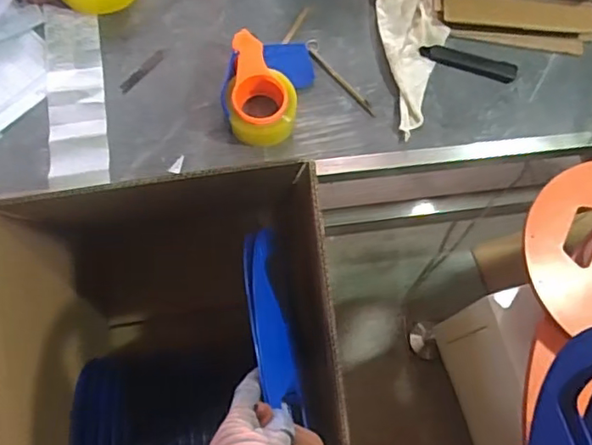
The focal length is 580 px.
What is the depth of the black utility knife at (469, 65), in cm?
90.0
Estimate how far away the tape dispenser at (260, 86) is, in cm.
84.9
